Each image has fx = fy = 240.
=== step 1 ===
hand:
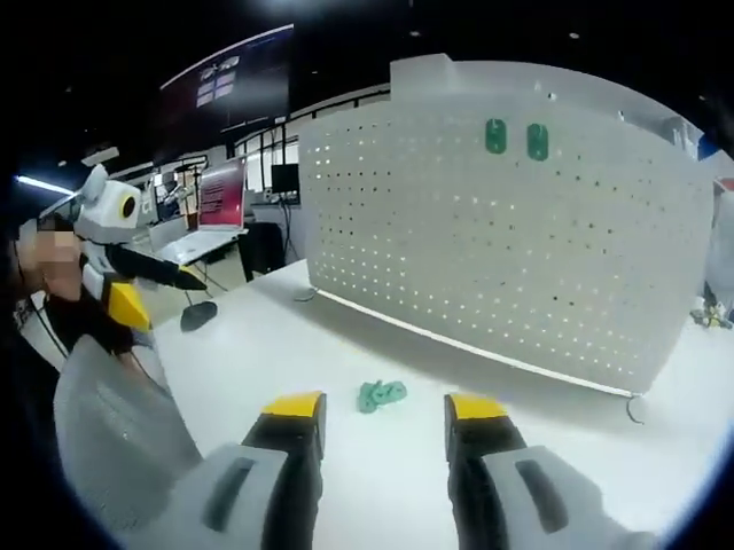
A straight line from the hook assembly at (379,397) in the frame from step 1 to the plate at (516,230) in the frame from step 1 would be 0.266 m long.
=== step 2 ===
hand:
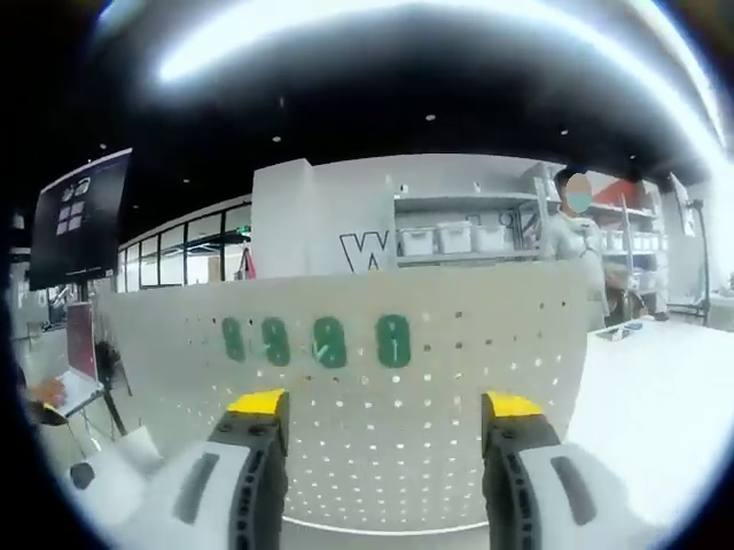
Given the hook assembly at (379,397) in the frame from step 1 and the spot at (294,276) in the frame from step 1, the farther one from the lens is the spot at (294,276) in the frame from step 1.
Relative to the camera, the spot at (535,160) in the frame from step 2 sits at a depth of 2.532 m.
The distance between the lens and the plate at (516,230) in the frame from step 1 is 0.260 m.
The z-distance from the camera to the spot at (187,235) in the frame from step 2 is 3.511 m.
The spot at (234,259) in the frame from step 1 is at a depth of 3.129 m.
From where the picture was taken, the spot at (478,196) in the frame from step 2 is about 2.059 m away.
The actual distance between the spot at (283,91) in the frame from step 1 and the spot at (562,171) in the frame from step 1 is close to 0.646 m.
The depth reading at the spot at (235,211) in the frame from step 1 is 0.631 m.
